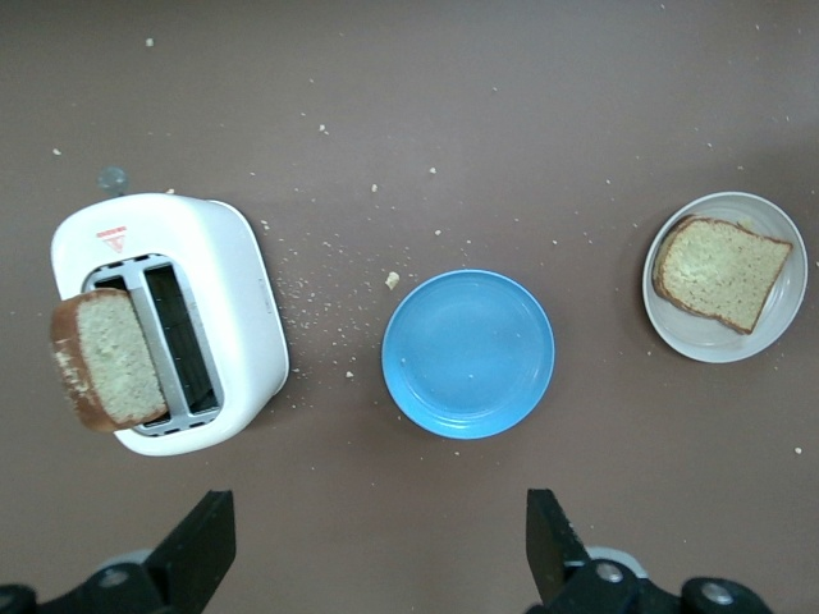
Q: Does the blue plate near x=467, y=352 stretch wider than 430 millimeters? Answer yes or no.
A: No
